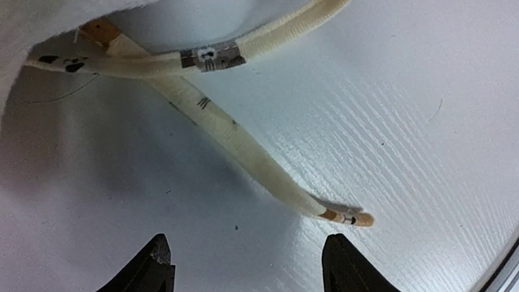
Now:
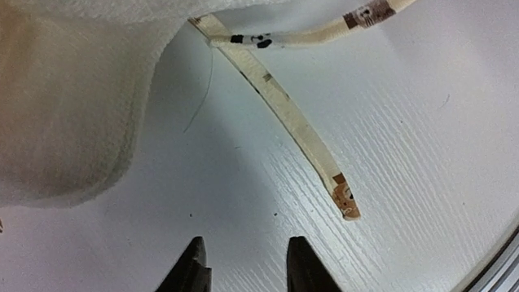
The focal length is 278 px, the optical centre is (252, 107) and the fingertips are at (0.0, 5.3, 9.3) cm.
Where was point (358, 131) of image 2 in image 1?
[333, 159]
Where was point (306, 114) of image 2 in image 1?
[264, 144]
